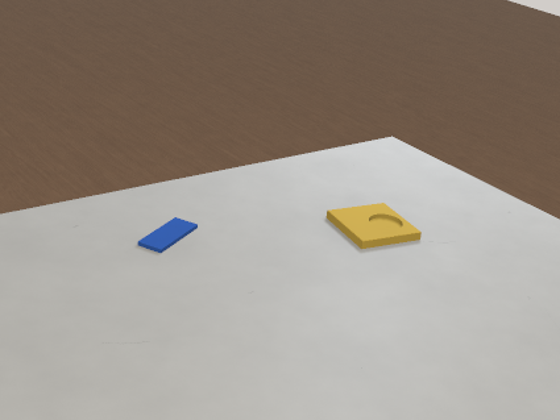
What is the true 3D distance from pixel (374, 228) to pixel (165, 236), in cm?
21 cm
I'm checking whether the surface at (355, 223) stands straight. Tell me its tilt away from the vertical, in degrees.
89 deg
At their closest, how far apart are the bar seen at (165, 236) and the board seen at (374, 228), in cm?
14 cm
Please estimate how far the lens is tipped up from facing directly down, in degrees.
64 deg
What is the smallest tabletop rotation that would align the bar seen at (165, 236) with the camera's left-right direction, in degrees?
63 deg
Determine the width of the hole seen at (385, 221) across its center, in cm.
3 cm
